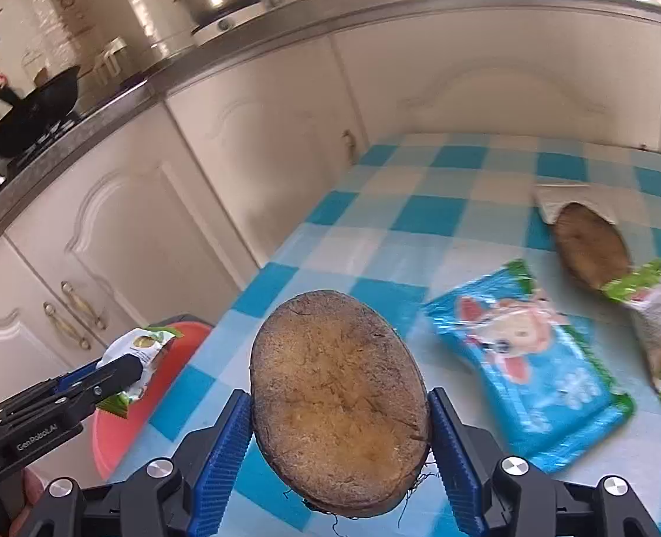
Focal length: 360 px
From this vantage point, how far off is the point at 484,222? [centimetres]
27.1 cm
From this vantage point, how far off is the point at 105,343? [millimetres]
614 mm
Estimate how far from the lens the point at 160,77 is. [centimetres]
56.5 cm
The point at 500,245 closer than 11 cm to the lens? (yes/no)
No
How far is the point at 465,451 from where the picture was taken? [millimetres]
77 mm
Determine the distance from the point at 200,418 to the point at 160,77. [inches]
24.8 in
